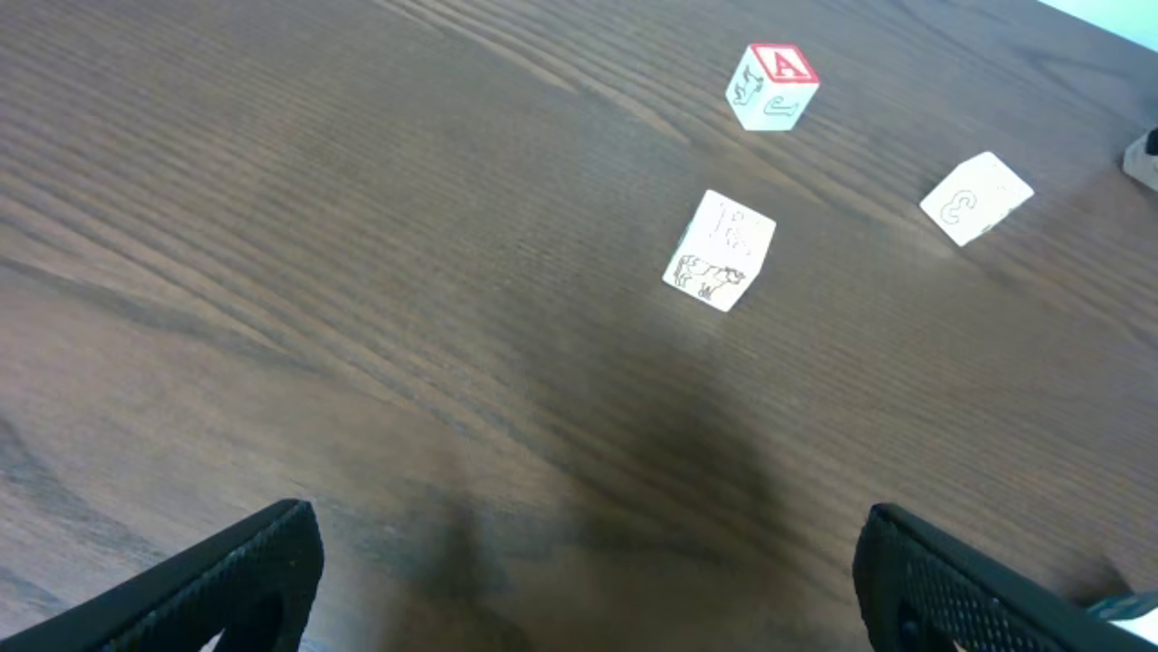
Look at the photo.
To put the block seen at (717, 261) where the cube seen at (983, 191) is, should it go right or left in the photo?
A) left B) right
B
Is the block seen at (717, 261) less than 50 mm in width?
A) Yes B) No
A
